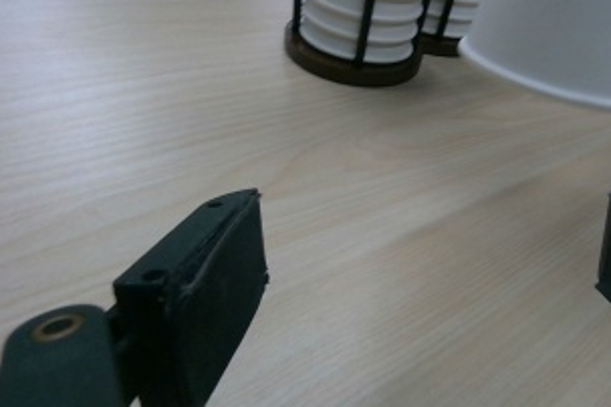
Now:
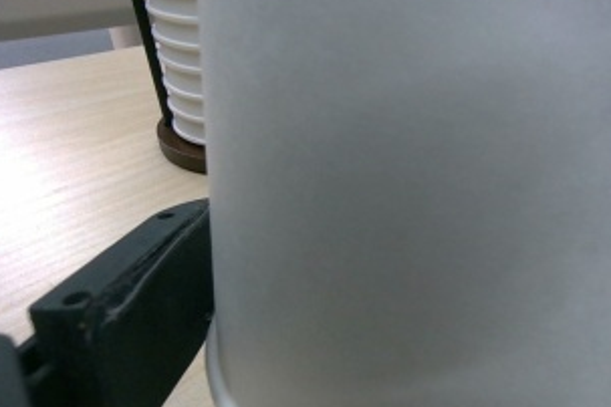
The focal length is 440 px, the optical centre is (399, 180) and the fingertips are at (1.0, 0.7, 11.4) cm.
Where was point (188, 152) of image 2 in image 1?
[317, 58]
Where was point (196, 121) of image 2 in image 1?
[334, 33]
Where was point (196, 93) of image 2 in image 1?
[343, 7]
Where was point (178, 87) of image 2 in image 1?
out of view
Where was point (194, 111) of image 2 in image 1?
[335, 23]
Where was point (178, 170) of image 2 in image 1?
[302, 71]
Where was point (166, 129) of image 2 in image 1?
[293, 34]
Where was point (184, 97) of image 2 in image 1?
[327, 8]
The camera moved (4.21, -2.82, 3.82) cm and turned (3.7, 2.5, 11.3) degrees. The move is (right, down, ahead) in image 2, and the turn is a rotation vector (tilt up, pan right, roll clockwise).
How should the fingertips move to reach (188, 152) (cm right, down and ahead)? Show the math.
Match in image 1: (317, 58)
Lens distortion: small
Corrected for the turn = (317, 58) rotated by (-3.7, -2.5, -11.3) degrees = (279, 107)
Parallax in x = 279 - 188 = 91 px
Pixels from centre = 279 - 399 = -120 px
Depth = (focal length × move right - pixels from centre × move ahead) / parallax = (440 × 4.21 - (-120) × 3.82) / 91 = (1852.4 - (-458.4)) / 91 = 2310.8 / 91 = 25.4 cm
Right of the camera = (x - centre x) × depth / focal length = (188 - 399) × 25.4 / 440 = -12.2 cm
Down from the camera = (y - centre y) × depth / focal length = (152 - 180) × 25.4 / 440 = -1.6 cm
From the fingertips = (right, down, depth) - fingertips = (-12.2, -1.6, 25.4) - (1.0, 0.7, 11.4) = (-13.2, -2.3, 14.0) cm
Would the fingertips close on that exact spot? no
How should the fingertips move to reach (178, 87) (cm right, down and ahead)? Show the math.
Match in image 1: out of view, so can't triangulate
Depth by eye ≈ 24.4 cm
Right of the camera ≈ -12.4 cm
Down from the camera ≈ -5.2 cm
From the fingertips = (right, down, depth) - fingertips = (-12.4, -5.2, 24.4) - (1.0, 0.7, 11.4) = (-13.4, -5.9, 13.0) cm
Would the fingertips close on that exact spot? no
